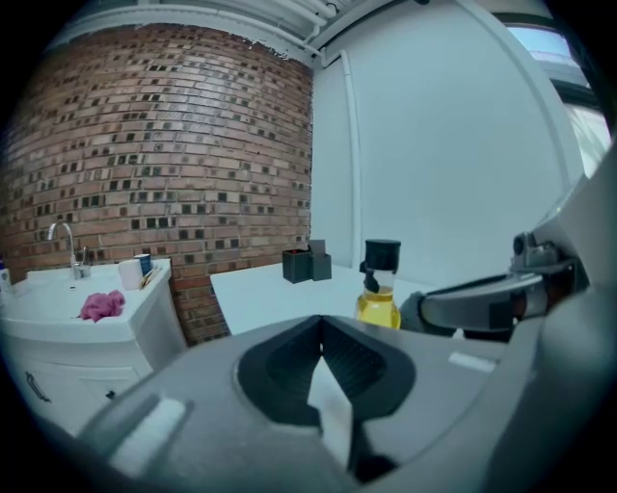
(1) What distance separates the spot at pixel (x=264, y=143) from the camera? Use inches. Format: JSON
Solution: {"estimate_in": 28.5}
(2) What distance separates the spot at pixel (x=322, y=351) from the camera? Use inches. Format: JSON
Solution: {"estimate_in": 3.8}
(3) What distance separates the spot at pixel (x=201, y=221) from the camera? Use inches. Format: JSON
Solution: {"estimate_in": 23.1}
(4) What distance separates the spot at pixel (x=330, y=259) from the camera? Use inches. Format: JSON
Solution: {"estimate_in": 22.9}
(5) What distance separates the spot at pixel (x=293, y=143) from the camera? Use inches. Format: JSON
Solution: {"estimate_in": 33.2}
(6) What distance separates the spot at pixel (x=395, y=271) from the camera? Use inches. Format: JSON
Solution: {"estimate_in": 4.7}
